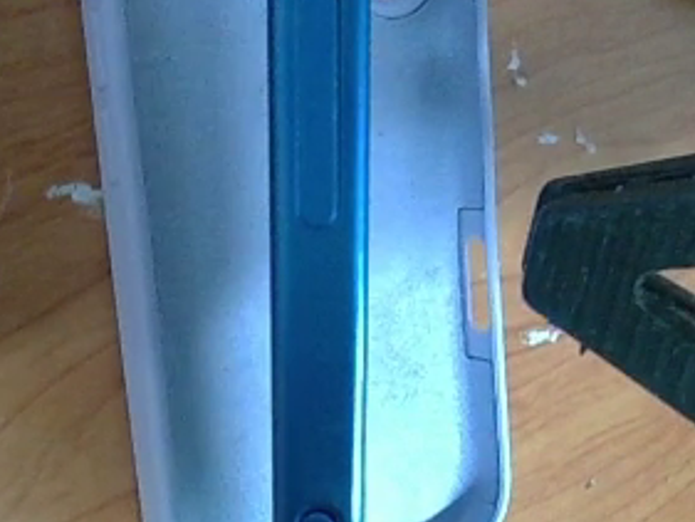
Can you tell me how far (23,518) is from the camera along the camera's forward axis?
14.8 cm

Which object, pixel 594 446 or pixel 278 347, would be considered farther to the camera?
pixel 594 446

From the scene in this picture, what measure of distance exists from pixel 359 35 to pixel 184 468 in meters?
0.11

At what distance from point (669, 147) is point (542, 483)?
0.285 ft

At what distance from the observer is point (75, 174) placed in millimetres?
149

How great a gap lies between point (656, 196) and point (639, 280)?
0.46 inches

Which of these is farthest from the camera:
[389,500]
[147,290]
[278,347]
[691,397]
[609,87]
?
[609,87]

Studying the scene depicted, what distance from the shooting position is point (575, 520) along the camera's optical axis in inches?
9.06

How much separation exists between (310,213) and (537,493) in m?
0.17

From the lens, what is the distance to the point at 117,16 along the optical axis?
0.476 feet

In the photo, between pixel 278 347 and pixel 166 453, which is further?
pixel 166 453

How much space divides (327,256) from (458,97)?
0.407 feet

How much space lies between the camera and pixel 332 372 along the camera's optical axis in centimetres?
7.6

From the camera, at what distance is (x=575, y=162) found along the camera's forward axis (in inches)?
8.63

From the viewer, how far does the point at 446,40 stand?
0.620 feet

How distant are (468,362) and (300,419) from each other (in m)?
0.12

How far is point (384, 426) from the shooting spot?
0.18 meters

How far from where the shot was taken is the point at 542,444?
0.723ft

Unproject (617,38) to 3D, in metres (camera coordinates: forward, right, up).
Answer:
(0.224, 0.061, 0.050)

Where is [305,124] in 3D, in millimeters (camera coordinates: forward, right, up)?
(72, -3, 10)

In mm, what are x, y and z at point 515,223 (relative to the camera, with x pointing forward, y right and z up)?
(209, 36, 8)

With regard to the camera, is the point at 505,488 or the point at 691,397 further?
the point at 505,488

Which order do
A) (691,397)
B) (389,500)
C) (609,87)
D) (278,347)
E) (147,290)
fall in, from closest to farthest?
1. (278,347)
2. (691,397)
3. (147,290)
4. (389,500)
5. (609,87)
